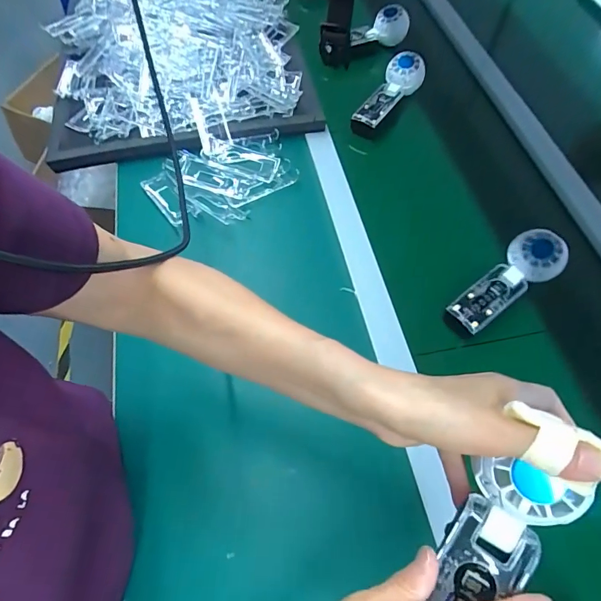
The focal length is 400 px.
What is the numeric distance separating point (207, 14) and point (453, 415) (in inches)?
31.54

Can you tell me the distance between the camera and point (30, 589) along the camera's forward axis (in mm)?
202

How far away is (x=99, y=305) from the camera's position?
0.248m

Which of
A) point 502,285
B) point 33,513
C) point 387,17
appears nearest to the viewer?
point 33,513

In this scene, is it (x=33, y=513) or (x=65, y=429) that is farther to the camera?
(x=65, y=429)

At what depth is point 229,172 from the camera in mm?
596

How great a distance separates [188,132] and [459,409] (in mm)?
594

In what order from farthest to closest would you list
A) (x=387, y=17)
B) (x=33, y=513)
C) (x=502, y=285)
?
1. (x=387, y=17)
2. (x=502, y=285)
3. (x=33, y=513)

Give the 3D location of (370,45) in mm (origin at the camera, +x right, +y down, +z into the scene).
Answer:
(130, -476, 753)

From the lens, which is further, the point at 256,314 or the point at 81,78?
the point at 81,78

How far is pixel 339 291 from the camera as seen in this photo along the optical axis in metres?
0.510

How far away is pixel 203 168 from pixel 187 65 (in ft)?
0.659

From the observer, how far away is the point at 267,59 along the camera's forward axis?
2.223ft

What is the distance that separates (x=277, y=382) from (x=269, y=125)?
0.485m

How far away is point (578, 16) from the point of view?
110.9 centimetres

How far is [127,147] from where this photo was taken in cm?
62.7

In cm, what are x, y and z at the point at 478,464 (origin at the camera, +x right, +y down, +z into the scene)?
(10.5, 9.7, 23.8)

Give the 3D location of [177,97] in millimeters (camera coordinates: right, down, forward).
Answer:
(-206, -340, 675)

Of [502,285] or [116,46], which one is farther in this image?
[116,46]

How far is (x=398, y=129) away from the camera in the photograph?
2.202 ft

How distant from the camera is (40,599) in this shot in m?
0.212

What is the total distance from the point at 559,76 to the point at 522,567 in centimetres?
160.6

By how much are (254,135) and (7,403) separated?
1.781ft
